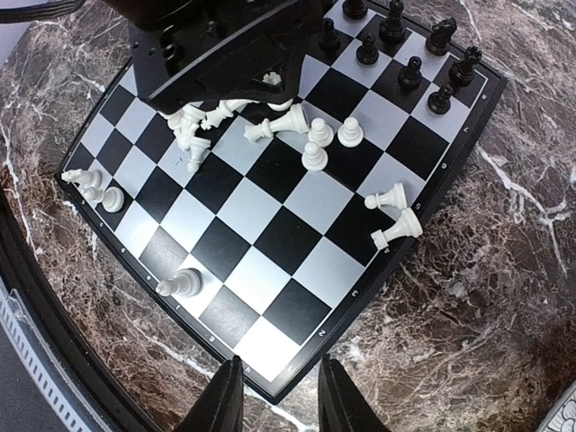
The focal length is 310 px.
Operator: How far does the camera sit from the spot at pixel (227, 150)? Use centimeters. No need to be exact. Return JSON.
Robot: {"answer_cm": 20}
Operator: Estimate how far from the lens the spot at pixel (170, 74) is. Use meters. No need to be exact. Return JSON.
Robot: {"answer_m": 0.09}
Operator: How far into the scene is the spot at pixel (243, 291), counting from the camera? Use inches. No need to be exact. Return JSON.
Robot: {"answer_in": 7}
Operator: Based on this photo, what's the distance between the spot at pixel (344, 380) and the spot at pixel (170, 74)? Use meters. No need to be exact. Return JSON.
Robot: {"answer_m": 0.10}
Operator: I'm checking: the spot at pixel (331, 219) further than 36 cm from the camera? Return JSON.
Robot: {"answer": false}
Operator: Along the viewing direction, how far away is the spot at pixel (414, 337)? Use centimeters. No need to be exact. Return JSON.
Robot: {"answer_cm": 18}
